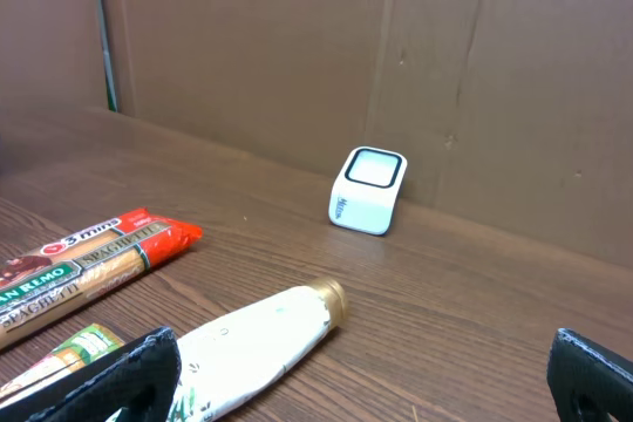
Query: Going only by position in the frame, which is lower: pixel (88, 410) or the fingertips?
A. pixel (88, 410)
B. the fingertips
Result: A
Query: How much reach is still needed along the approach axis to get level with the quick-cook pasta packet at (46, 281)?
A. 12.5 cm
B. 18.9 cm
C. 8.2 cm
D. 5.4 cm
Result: B
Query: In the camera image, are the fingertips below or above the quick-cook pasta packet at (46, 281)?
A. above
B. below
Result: B
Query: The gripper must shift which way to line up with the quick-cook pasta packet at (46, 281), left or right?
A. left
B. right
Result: A
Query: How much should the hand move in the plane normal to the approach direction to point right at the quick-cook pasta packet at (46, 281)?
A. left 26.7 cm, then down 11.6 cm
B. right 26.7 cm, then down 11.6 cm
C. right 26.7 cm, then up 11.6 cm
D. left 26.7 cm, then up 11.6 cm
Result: A
